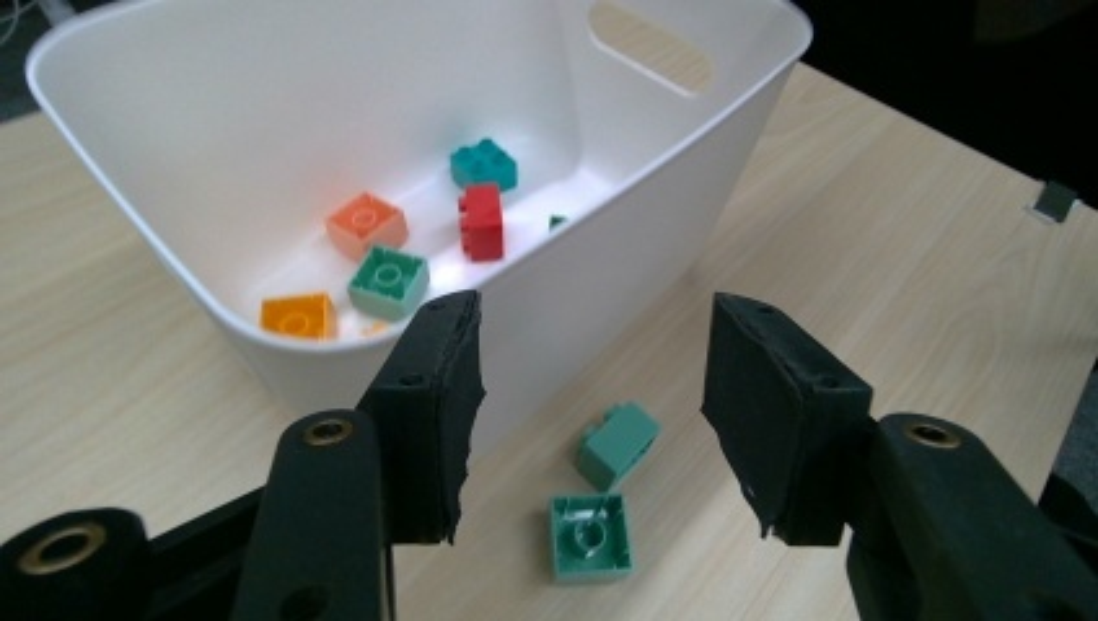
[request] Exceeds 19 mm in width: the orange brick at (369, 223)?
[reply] Yes
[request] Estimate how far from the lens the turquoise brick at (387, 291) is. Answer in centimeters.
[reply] 29.0 cm
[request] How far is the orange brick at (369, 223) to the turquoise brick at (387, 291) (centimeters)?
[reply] 5.2 cm
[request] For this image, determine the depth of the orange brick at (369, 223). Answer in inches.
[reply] 12.5 in
